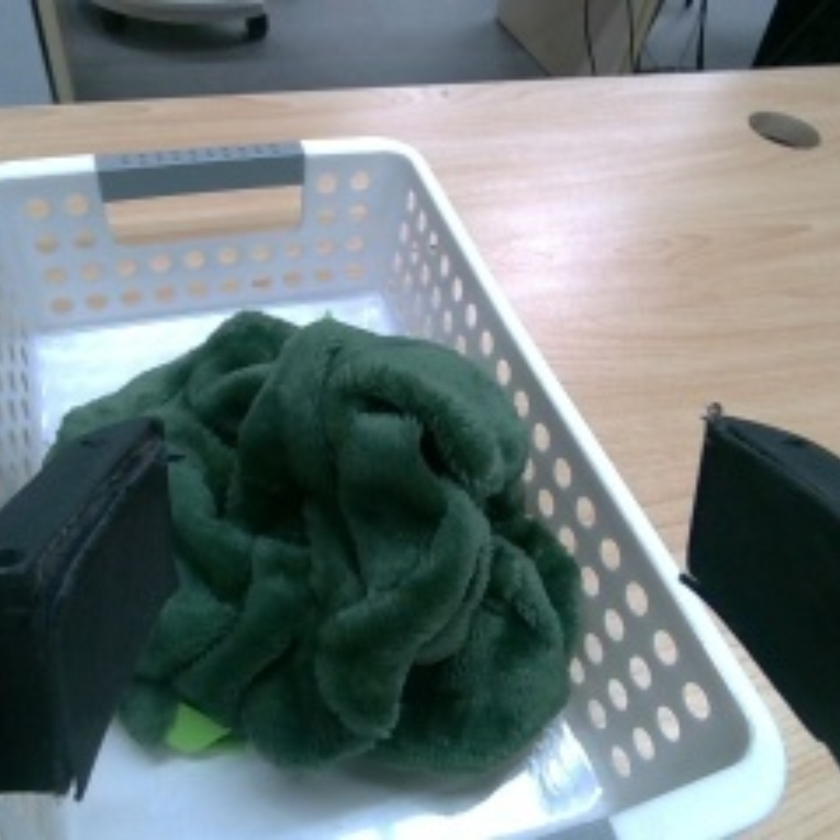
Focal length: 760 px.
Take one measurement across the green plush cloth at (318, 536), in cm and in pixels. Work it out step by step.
Physical size ≈ 11.4 cm
Opposite edges: (318, 323), (318, 761)
Size in the image = 761 - 323 = 438 px
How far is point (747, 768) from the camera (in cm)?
15.9
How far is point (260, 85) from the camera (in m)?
1.650
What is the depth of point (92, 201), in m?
0.288
